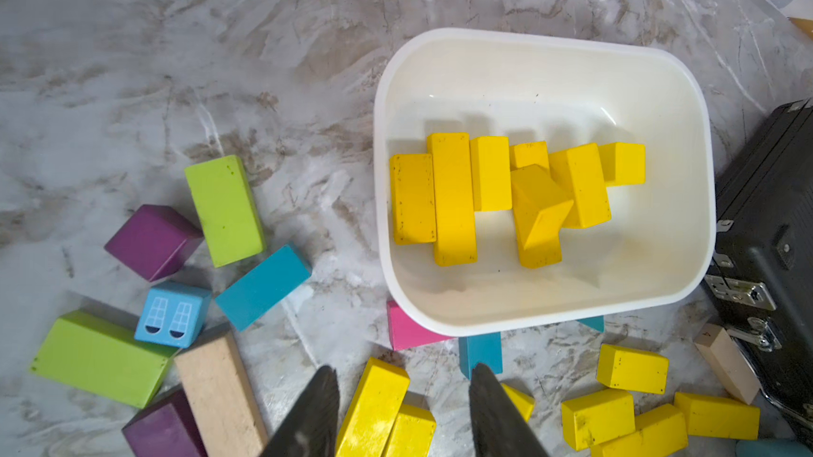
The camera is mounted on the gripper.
* **sideways move to the small teal cube at 176,308:** 13.1 centimetres left
* **forward distance from the fingertips along the gripper's pointing direction to the short yellow block at 630,369:** 11.4 centimetres
* **the short yellow block at 630,369 offset from gripper (L/R):** 18.7 centimetres right
* **gripper approach distance the small teal cube at 176,308:** 7.4 centimetres
